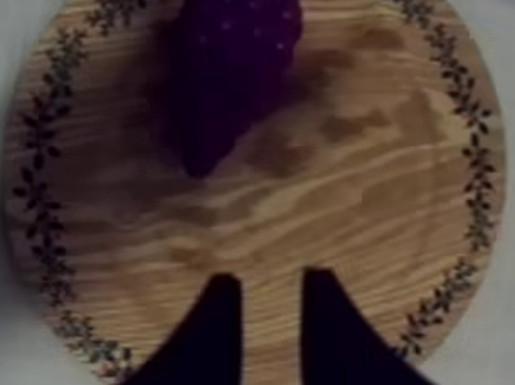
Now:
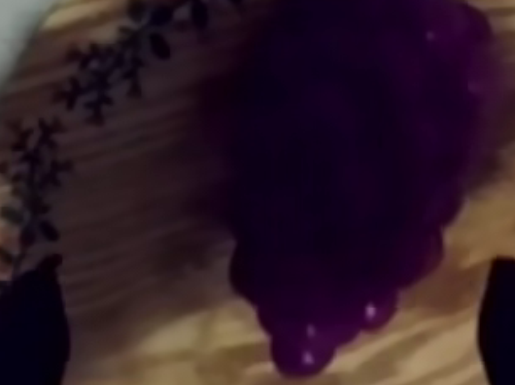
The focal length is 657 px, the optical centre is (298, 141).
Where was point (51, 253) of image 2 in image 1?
[65, 104]
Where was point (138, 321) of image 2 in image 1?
[104, 156]
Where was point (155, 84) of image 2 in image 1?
[137, 20]
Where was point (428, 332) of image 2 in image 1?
[269, 187]
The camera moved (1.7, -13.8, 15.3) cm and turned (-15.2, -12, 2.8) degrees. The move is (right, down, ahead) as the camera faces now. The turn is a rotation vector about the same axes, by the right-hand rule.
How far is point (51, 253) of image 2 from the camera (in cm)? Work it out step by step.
Match in image 1: (65, 104)
Lens distortion: too large to triangulate
Depth ≈ 18.3 cm
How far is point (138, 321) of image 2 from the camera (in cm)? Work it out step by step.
Match in image 1: (104, 156)
Lens distortion: too large to triangulate
Depth ≈ 19.6 cm
